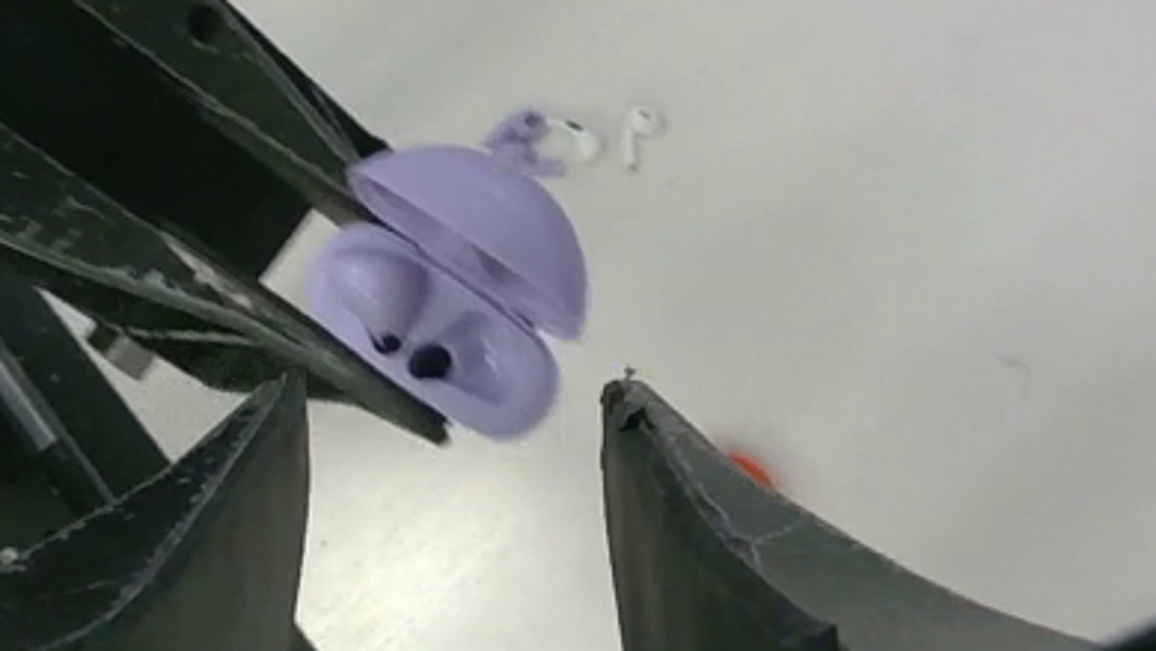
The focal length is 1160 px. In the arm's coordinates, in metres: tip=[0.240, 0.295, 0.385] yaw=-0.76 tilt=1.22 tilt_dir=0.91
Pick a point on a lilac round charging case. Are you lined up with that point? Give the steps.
Lilac round charging case: pixel (447, 289)
Going straight down, the gripper lands at: (680, 581)
Offset right in the picture: about -0.011 m
Offset up in the picture: about 0.028 m
Picture right, in the arm's axes = (cos(yaw), sin(yaw)) = (cos(-0.76), sin(-0.76)) = (0.725, -0.689)
Picture up, in the arm's axes = (-sin(yaw), cos(yaw)) = (0.689, 0.725)
Move = offset right * picture right + offset up * picture up = -0.011 * (0.725, -0.689) + 0.028 * (0.689, 0.725) = (0.011, 0.028) m
Target = tip + move = (0.240, 0.295) + (0.011, 0.028) = (0.251, 0.323) m
Length of the move = sqrt(0.011^2 + 0.028^2) = 0.030 m
Lined up (within 0.02 m)? 0.030 >= 0.02, so no
